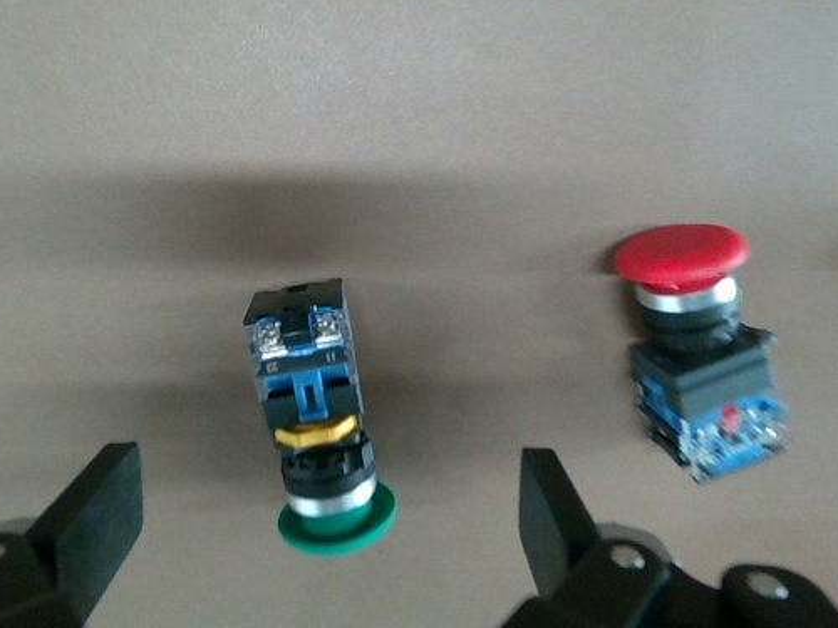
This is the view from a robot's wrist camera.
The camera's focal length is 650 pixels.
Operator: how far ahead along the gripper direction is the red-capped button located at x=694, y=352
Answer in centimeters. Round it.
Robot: 4
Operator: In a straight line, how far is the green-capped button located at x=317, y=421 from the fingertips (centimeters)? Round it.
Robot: 2
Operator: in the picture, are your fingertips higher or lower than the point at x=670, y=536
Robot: higher
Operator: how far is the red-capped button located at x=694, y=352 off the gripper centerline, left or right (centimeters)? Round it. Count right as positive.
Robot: 11
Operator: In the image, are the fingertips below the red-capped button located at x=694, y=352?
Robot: yes
